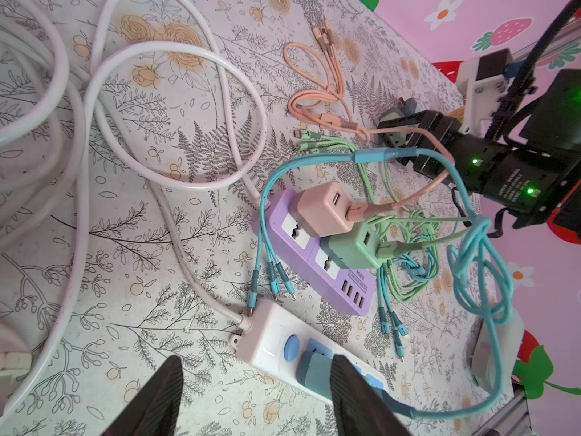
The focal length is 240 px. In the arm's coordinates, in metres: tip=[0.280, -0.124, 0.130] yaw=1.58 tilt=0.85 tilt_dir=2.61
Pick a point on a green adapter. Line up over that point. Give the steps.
Green adapter: at (354, 243)
Going straight down, the gripper lands at: (178, 329)
Offset right in the image: about 0.131 m
Offset up in the image: about 0.065 m
Image right, in the arm's axes = (cos(yaw), sin(yaw)) = (cos(1.58), sin(1.58)) = (-0.009, 1.000)
Image up, in the arm's axes = (-sin(yaw), cos(yaw)) = (-1.000, -0.009)
Move = offset right * image right + offset up * image up = 0.131 * (-0.009, 1.000) + 0.065 * (-1.000, -0.009) = (-0.066, 0.130) m
Goal = tip + move = (0.280, -0.124) + (-0.066, 0.130) = (0.214, 0.006) m
Length of the move = sqrt((-0.066)^2 + 0.130^2) = 0.146 m
Lined up already (within 0.02 m)? 0.146 >= 0.02, so no
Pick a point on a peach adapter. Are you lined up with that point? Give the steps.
Peach adapter: at (323, 207)
Going straight down, the gripper lands at: (178, 329)
Offset right in the image: about 0.094 m
Offset up in the image: about 0.090 m
Image right, in the arm's axes = (cos(yaw), sin(yaw)) = (cos(1.58), sin(1.58)) = (-0.009, 1.000)
Image up, in the arm's axes = (-sin(yaw), cos(yaw)) = (-1.000, -0.009)
Move = offset right * image right + offset up * image up = 0.094 * (-0.009, 1.000) + 0.090 * (-1.000, -0.009) = (-0.091, 0.093) m
Goal = tip + move = (0.280, -0.124) + (-0.091, 0.093) = (0.189, -0.031) m
Length of the move = sqrt((-0.091)^2 + 0.093^2) = 0.130 m
Lined up (within 0.02 m)? 0.130 >= 0.02, so no
